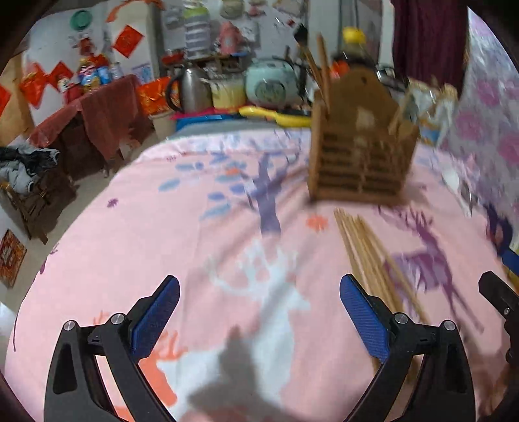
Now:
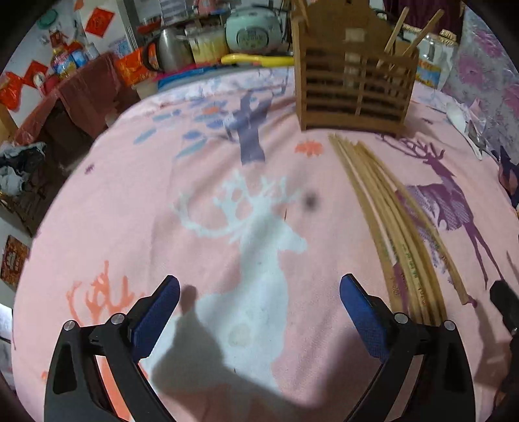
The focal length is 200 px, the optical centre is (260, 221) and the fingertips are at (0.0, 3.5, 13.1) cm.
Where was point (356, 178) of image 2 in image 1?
[352, 250]
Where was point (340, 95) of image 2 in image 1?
[347, 174]
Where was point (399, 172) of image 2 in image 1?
[389, 242]
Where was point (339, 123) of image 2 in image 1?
[344, 197]
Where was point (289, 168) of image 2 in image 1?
[300, 242]
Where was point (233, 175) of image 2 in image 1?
[254, 245]
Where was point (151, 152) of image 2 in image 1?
[177, 204]
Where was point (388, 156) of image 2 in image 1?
[381, 228]
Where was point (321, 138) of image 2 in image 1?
[327, 213]
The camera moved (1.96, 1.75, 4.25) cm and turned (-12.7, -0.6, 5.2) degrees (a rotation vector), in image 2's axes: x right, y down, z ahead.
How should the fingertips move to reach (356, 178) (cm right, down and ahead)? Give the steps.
Match in image 1: (352, 250)
Lens distortion: too large to triangulate
Depth ~ 16.3 cm
Right of the camera ~ 8.6 cm
Down from the camera ~ -3.9 cm
Offset = (right, down, depth) - fingertips = (8.6, -3.9, 16.3) - (0.0, 3.5, 13.1) = (8.6, -7.4, 3.2) cm
Between the fingers? no
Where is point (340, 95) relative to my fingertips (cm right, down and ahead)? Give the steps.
Match in image 1: (347, 174)
Lens distortion: too large to triangulate
Depth ~ 18.1 cm
Right of the camera ~ 9.1 cm
Down from the camera ~ -14.2 cm
Offset = (right, down, depth) - fingertips = (9.1, -14.2, 18.1) - (0.0, 3.5, 13.1) = (9.1, -17.7, 5.0) cm
Between the fingers? no
